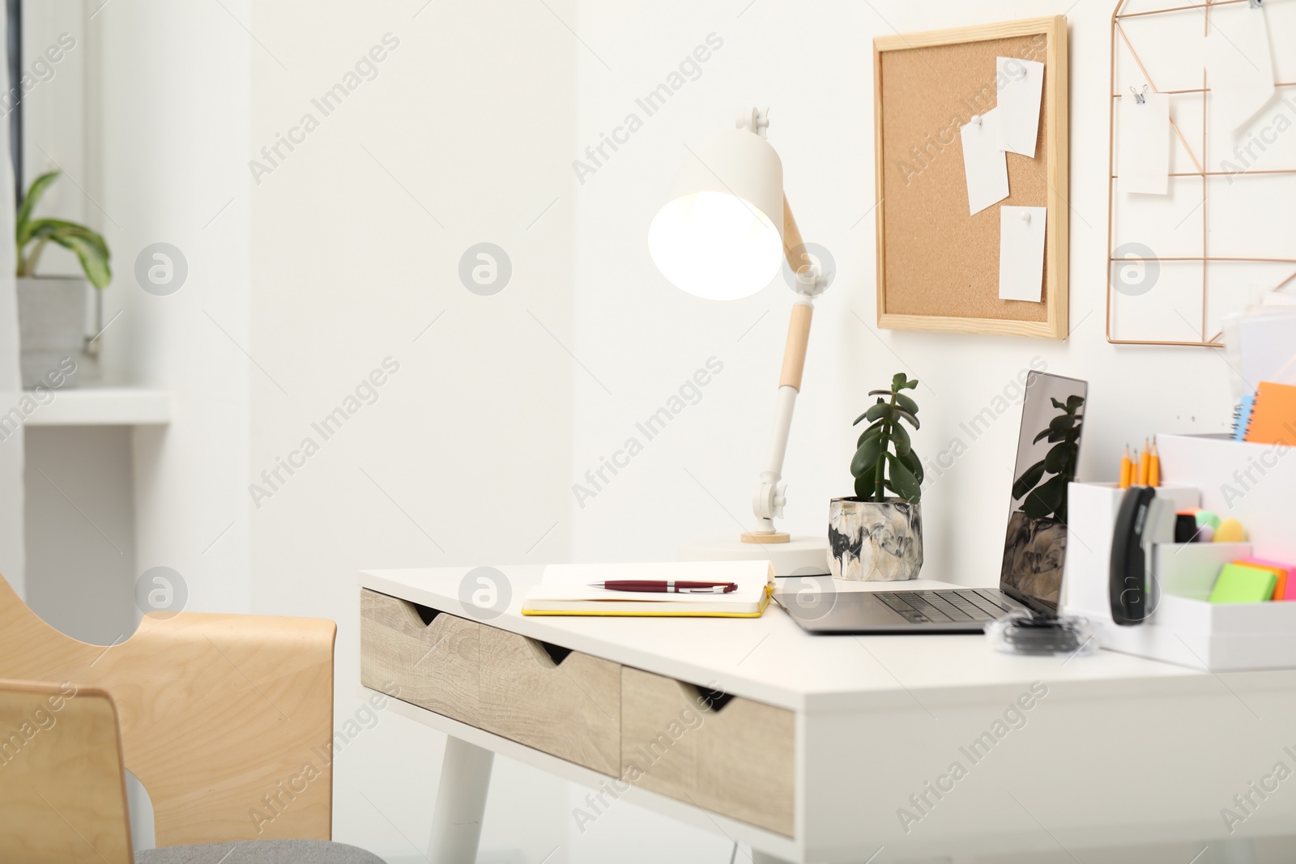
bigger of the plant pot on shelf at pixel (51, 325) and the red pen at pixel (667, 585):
the plant pot on shelf
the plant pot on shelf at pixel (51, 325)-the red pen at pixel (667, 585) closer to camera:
the red pen
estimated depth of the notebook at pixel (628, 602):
6 ft
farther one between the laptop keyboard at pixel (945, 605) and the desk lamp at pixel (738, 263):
the desk lamp
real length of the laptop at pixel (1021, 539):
1 ft
